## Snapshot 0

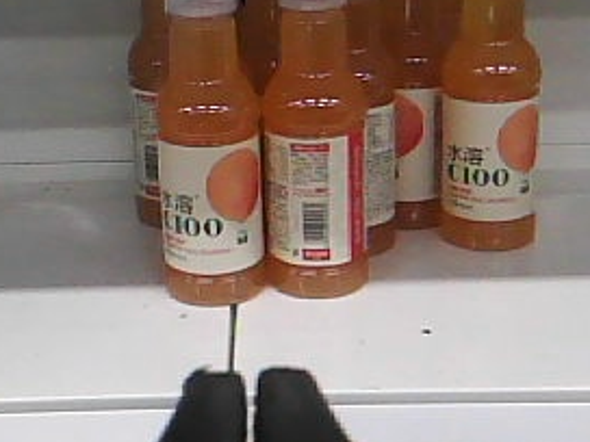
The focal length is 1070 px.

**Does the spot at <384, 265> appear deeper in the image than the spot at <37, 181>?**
Nope

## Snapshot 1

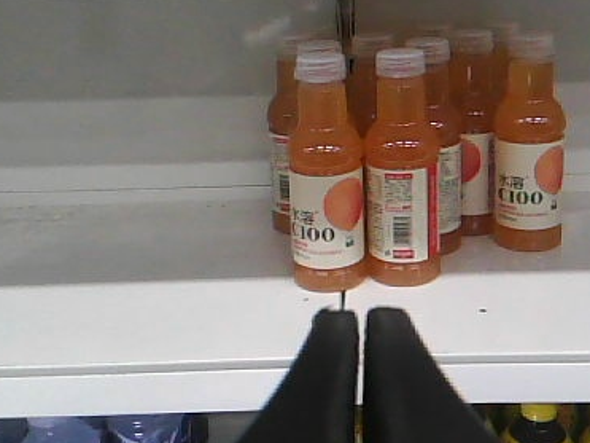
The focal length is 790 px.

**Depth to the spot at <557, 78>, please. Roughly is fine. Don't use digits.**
Eighty-two centimetres

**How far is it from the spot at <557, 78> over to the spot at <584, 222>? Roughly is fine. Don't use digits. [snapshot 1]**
Sixteen centimetres

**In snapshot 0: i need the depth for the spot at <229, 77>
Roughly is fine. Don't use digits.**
Sixty-two centimetres

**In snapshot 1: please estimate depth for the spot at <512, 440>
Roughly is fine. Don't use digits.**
Sixty-eight centimetres

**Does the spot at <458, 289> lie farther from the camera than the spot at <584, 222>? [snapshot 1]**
Nope

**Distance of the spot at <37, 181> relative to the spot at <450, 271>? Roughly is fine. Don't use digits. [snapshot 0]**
Thirty-six centimetres

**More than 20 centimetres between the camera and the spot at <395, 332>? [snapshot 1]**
Nope

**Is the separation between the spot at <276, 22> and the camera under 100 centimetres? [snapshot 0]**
Yep

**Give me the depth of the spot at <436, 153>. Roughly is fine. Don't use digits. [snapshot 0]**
Seventy-four centimetres

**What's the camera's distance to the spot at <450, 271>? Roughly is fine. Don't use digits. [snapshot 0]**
Seventy centimetres

